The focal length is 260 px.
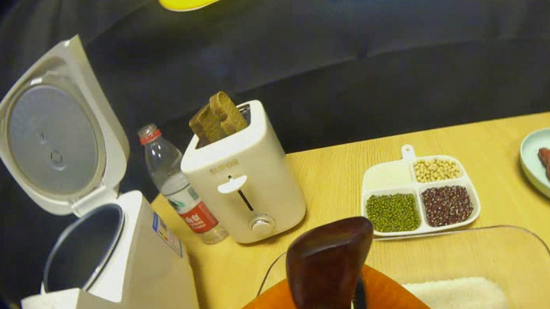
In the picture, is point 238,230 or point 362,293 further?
point 238,230

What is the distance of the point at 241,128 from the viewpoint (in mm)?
333

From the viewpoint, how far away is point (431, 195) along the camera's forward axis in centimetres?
27.6

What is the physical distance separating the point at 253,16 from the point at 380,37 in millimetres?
271

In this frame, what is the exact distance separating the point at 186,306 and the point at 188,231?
23.3 centimetres

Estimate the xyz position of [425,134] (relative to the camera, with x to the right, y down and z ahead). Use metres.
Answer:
(0.288, -0.048, 0.425)

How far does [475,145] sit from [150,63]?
2.444 feet

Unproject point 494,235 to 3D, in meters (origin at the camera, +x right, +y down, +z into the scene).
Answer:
(0.238, 0.105, 0.187)

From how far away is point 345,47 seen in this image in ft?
1.518

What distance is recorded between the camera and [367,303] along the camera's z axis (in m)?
0.086

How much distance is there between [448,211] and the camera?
0.793 feet

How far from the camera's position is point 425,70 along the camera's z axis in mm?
441

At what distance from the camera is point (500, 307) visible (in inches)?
4.44

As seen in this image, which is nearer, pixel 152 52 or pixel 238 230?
pixel 238 230

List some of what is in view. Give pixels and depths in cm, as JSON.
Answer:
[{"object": "divided bean dish", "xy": [421, 199], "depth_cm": 27.9}, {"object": "worktop", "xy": [330, 174], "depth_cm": 42.8}]

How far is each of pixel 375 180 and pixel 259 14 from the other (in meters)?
0.440

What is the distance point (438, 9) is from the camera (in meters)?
0.365

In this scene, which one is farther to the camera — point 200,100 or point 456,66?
point 200,100
